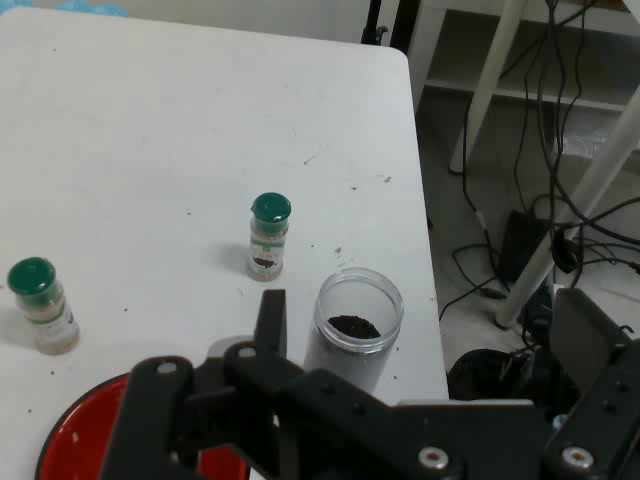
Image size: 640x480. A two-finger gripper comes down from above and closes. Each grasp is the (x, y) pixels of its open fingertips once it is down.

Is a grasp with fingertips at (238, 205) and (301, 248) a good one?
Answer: Yes

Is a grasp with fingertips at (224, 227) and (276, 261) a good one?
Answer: No

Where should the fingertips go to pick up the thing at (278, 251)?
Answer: [[239, 223], [299, 228]]

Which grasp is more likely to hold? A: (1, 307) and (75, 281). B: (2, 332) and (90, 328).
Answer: A

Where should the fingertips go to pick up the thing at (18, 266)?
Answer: [[4, 309], [73, 281]]

